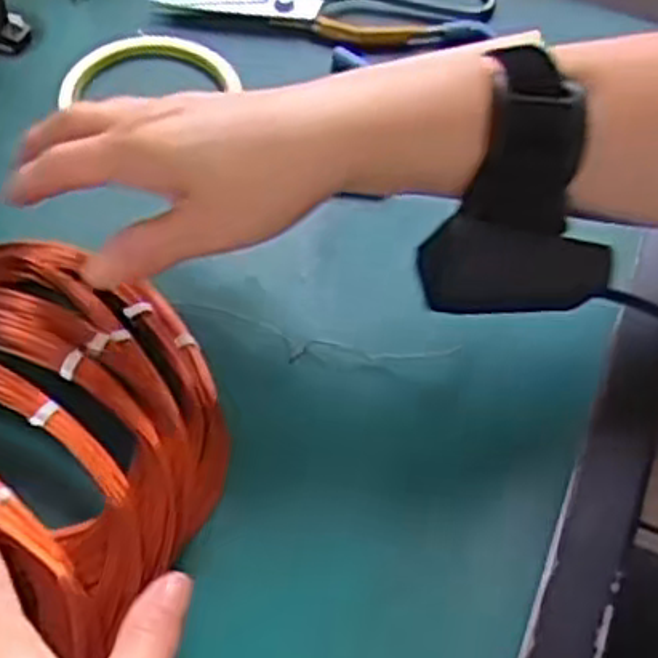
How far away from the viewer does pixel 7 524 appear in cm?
36.9

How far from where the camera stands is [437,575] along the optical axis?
39.6 cm

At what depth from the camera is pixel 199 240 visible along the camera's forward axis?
14.52 inches

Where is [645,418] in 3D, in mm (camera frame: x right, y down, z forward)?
(135, 38, 435)

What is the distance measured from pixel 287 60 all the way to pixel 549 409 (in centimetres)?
25.0

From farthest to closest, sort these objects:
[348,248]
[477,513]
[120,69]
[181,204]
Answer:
[120,69] > [348,248] > [477,513] > [181,204]

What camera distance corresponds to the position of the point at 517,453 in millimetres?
418

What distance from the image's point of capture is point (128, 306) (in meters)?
0.43

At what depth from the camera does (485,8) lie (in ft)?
1.92

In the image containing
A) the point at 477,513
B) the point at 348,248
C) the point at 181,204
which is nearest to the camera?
the point at 181,204

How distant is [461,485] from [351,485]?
0.04 meters

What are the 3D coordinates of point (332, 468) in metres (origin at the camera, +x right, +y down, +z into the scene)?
(0.001, 0.057, 0.419)

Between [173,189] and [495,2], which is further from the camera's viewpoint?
[495,2]

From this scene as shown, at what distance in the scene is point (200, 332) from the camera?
43.8 cm

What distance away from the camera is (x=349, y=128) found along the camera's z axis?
35.0cm

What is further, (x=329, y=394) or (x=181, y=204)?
(x=329, y=394)

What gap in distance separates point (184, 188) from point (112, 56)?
0.677 ft

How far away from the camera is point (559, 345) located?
42.6 centimetres

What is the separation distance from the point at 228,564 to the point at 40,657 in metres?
0.10

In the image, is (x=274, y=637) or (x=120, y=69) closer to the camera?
(x=274, y=637)

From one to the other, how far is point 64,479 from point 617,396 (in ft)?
0.75

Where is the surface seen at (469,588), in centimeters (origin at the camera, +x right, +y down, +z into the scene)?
(5.4, 9.9, 39.2)

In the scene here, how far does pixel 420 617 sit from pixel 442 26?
343 mm
